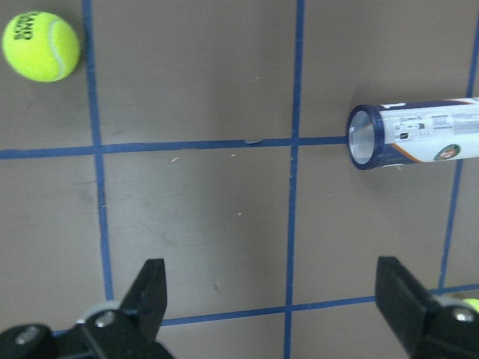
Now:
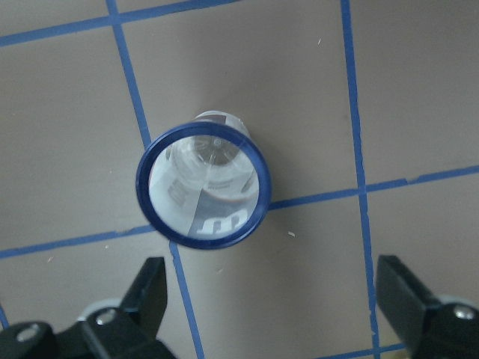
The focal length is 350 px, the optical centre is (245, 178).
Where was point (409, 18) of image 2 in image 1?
out of view
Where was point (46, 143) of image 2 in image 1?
[200, 37]
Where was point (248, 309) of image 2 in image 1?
[344, 235]
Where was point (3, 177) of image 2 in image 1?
[147, 64]
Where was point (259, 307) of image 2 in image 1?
[354, 235]
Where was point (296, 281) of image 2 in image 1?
[391, 213]
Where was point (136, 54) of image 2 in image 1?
out of view
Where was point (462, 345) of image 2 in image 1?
on the gripper
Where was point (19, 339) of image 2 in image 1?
on the gripper
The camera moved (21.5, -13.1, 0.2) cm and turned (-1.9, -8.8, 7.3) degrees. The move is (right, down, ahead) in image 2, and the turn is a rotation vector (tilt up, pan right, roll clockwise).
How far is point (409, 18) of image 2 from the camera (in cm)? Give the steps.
Same point in image 1: out of view, so can't triangulate
Estimated depth ~ 38.0 cm
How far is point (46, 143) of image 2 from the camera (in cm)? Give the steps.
Same point in image 1: (200, 37)
Lens distortion: small
Without the rotation = (200, 37) rotated by (1.9, 8.8, -7.3) degrees = (235, 29)
Disparity in x = 235 - 46 = 189 px
Pixels from centre = 235 - 245 = -10 px
Depth = (focal length * move right - pixels from centre * move ahead) / disparity = (350 * 21.5 - (-10) * 0.2) / 189 = (7525 - (-2)) / 189 = 7527 / 189 = 39.8 cm
